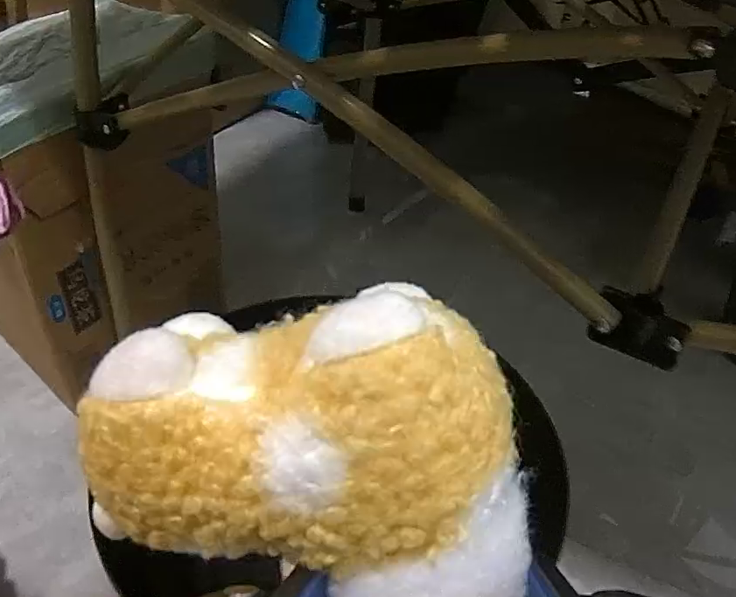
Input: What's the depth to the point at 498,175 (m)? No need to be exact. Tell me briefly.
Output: That's 1.05 metres.
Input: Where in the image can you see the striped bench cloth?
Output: I can't tell, because I don't see any striped bench cloth.
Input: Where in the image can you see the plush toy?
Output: 303,438
